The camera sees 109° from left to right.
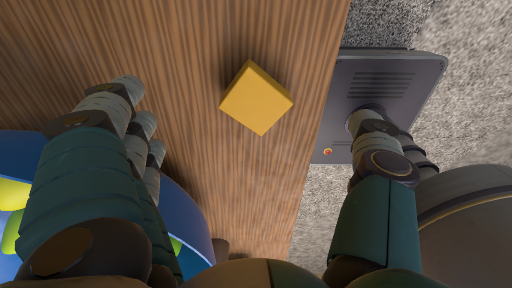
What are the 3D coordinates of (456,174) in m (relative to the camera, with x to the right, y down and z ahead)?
(0.491, 0.075, 0.454)

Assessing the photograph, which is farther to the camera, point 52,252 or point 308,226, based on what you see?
point 308,226

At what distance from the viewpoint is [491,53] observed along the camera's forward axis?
3.399ft

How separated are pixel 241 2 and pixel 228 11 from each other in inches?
0.82

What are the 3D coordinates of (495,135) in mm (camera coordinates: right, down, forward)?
(1774, -63, 1375)

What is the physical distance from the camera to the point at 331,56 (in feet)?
0.961

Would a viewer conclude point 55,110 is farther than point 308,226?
No

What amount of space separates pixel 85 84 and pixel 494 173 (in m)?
0.866

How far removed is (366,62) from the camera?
79.3 centimetres

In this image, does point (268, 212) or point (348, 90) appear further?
point (348, 90)

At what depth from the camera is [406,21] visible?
3.086 feet

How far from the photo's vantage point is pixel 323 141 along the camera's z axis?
1.042 meters

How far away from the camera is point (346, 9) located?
25.7 cm

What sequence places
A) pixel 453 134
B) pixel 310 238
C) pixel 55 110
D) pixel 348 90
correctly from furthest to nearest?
pixel 310 238 → pixel 453 134 → pixel 348 90 → pixel 55 110

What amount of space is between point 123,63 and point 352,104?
3.021ft

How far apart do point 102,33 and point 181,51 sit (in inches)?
4.39

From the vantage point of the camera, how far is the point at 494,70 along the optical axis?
42.99 inches

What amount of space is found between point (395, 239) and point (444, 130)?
1.818 meters

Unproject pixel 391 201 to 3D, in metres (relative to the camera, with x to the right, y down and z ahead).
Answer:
(0.071, 0.030, 0.098)

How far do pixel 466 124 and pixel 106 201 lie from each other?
1.991m

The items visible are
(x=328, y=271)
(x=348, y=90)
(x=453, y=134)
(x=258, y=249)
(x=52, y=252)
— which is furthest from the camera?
(x=453, y=134)

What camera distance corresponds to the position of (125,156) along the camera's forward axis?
0.306ft

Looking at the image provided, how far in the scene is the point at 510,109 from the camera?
1247mm
